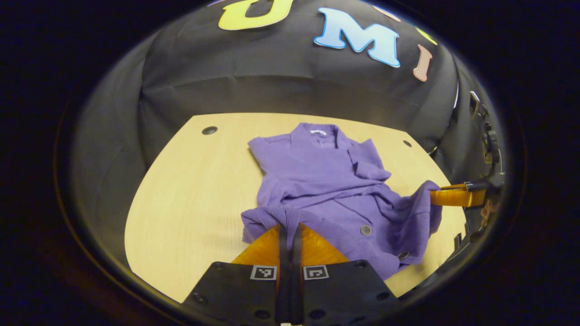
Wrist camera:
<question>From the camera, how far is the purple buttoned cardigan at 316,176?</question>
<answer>About 309 millimeters.</answer>
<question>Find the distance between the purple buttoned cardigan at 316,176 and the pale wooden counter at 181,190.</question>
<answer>About 331 millimeters.</answer>
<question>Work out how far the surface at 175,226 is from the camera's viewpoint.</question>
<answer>About 210 millimeters.</answer>
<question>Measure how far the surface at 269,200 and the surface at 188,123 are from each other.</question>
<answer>About 585 millimeters.</answer>
